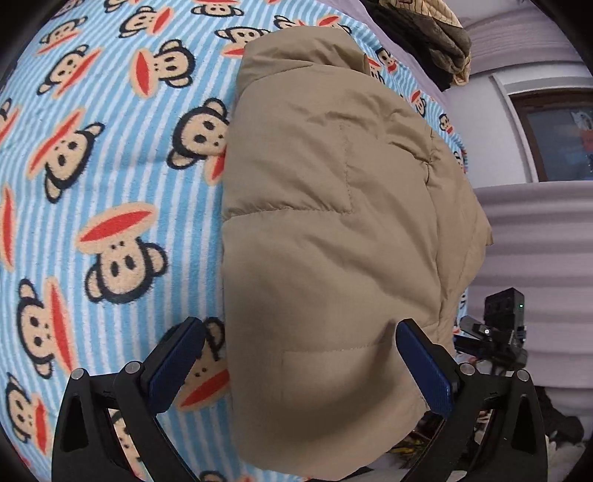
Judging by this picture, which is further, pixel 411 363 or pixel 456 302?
pixel 456 302

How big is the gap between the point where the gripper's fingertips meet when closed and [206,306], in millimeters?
90

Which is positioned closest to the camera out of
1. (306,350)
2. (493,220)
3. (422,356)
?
(422,356)

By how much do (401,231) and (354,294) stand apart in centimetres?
4.8

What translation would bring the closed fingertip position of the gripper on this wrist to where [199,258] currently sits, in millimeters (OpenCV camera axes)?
(-82, -30, 47)

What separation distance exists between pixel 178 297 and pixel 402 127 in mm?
211

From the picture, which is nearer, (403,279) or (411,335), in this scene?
(411,335)

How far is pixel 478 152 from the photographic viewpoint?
0.798m

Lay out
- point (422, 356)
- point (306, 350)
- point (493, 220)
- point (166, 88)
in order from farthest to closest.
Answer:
point (493, 220), point (166, 88), point (306, 350), point (422, 356)

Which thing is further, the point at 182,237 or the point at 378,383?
the point at 182,237

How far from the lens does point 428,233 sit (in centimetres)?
13.3

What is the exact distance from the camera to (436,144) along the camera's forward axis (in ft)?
0.445

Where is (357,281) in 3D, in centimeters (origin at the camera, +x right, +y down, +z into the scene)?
(3.1, 1.5, 11.9)

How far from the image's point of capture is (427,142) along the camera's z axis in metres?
0.132

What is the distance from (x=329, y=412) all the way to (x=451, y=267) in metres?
0.135

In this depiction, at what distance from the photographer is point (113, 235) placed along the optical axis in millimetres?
137

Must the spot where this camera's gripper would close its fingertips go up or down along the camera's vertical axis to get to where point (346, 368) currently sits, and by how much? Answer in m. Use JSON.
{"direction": "down", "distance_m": 0.031}

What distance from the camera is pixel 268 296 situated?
0.393 feet

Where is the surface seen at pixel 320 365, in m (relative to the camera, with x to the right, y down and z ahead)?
(0.012, 0.061, 0.115)

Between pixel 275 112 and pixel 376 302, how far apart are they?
4.95 inches

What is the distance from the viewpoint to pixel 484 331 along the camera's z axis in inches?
9.96

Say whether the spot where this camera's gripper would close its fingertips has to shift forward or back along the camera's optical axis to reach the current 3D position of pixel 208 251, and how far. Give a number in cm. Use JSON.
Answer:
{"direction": "forward", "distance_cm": 5.2}

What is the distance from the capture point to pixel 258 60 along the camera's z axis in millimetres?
130

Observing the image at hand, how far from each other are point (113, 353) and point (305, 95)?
0.761ft

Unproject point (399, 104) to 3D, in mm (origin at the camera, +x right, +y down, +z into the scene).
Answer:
(72, -107, 126)

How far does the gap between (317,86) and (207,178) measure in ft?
0.384

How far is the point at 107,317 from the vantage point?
0.127 m
